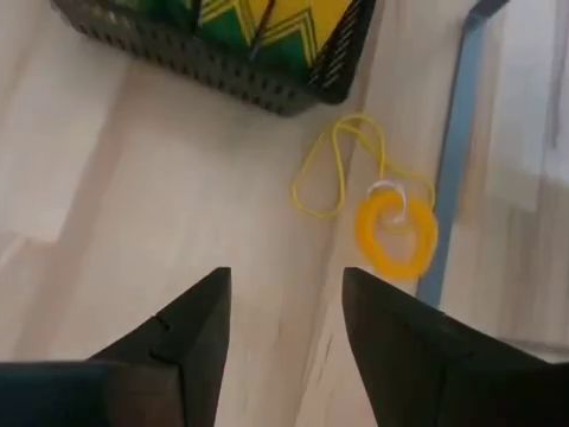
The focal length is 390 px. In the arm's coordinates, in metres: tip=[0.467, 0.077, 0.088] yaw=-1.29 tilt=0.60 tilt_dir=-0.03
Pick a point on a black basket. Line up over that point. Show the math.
Black basket: pixel (235, 65)
Spot straight below the gripper: (239, 288)
Offset right in the image ≈ -0.011 m
Offset up in the image ≈ 0.104 m
Image right, in the arm's axes = (cos(yaw), sin(yaw)) = (cos(-1.29), sin(-1.29)) = (0.277, -0.961)
Image up, in the arm's axes = (-sin(yaw), cos(yaw)) = (0.961, 0.277)
Move = offset right × image right + offset up × image up = -0.011 × (0.277, -0.961) + 0.104 × (0.961, 0.277) = (0.097, 0.039) m
Goal = tip + move = (0.467, 0.077) + (0.097, 0.039) = (0.564, 0.116) m
Distance to move = √(0.097² + 0.039²) = 0.105 m
Lined up before moving (within 0.02 m)? 0.105 ≥ 0.02, so no
